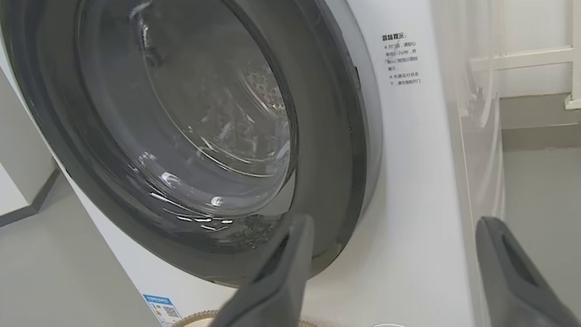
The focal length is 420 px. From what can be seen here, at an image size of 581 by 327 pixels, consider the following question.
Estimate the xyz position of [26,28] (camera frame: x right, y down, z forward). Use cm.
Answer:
(-28.3, -14.8, 51.3)

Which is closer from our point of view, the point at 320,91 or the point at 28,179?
the point at 320,91

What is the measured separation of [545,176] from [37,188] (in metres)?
1.653

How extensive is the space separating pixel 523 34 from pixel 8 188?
166.8 cm

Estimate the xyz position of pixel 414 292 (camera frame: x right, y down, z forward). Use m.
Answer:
(0.143, 0.151, 0.470)

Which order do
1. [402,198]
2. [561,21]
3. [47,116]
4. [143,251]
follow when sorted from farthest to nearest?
[561,21]
[143,251]
[47,116]
[402,198]

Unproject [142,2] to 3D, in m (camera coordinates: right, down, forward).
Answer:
(-0.160, -0.177, 0.497)

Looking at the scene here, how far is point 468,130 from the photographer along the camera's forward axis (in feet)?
1.394

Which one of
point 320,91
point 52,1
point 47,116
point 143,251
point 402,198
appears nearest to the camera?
point 320,91

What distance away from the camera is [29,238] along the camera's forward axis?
4.955 feet

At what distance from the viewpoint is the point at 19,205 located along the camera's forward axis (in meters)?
1.602

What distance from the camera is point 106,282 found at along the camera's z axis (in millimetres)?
1093

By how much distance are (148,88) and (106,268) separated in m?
0.715

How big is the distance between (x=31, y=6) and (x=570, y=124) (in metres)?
1.044

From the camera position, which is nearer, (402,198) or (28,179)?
(402,198)

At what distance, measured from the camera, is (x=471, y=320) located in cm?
45.1

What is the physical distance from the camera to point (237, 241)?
0.516m

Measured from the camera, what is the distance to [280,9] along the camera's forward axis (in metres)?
0.337

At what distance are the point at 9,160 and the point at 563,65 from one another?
68.36 inches

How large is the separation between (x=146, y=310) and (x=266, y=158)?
56.0cm

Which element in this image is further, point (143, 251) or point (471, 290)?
point (143, 251)

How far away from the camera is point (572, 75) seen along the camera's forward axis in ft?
2.991

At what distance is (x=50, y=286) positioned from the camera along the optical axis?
45.72 inches
